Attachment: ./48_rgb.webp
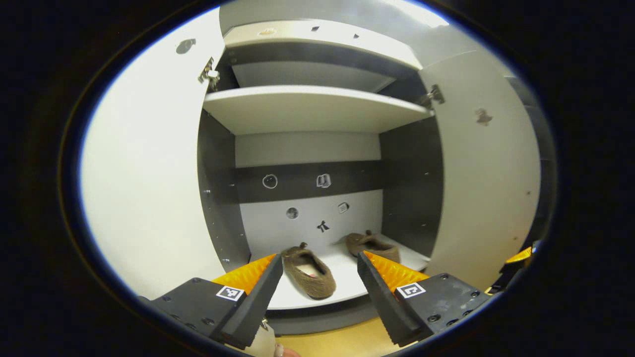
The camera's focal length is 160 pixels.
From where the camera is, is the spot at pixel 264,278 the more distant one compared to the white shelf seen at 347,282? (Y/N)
N.
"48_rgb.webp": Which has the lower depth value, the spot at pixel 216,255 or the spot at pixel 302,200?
The spot at pixel 216,255.
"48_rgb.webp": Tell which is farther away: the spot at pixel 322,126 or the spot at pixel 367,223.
The spot at pixel 367,223.
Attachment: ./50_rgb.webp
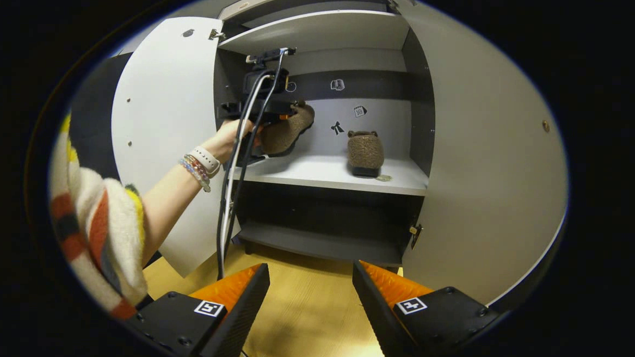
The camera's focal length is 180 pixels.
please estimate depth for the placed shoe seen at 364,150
Around 30.6 cm.
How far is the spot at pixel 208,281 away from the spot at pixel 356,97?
Around 80.1 cm.
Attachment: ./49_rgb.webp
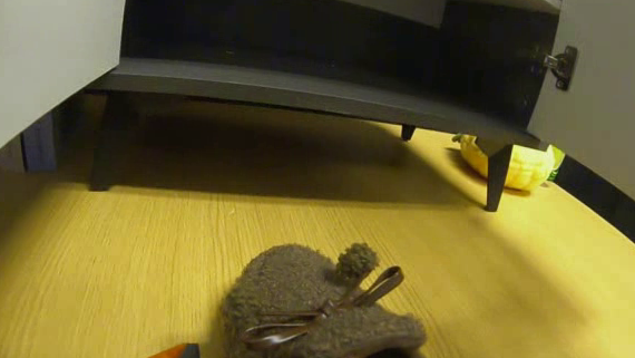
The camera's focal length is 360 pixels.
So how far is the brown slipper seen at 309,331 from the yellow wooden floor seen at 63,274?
Around 17.5 cm.
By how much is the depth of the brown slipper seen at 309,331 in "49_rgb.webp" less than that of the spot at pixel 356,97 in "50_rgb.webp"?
34.7 cm.
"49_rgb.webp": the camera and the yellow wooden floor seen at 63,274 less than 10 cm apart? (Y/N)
N.
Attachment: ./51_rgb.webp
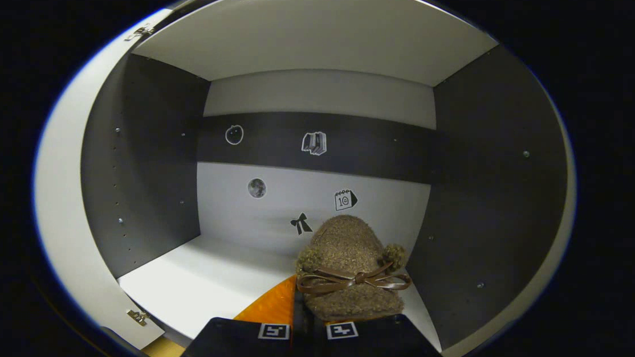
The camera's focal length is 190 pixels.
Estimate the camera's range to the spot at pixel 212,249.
Around 31.2 cm.
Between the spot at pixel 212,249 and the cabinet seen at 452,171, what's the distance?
Around 48.3 cm.
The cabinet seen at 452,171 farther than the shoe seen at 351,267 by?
Around 13.2 cm.
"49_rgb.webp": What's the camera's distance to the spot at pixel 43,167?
Around 28.2 cm.
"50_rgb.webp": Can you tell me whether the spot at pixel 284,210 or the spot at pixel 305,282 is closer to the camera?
The spot at pixel 305,282.
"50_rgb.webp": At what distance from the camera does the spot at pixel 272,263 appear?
Around 46.9 cm.
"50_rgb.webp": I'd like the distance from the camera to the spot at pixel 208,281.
Around 36.3 cm.
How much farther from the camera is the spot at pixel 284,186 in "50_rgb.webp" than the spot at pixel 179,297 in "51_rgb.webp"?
51.6 cm.
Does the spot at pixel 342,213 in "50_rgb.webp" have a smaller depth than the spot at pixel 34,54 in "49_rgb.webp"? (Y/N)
N.
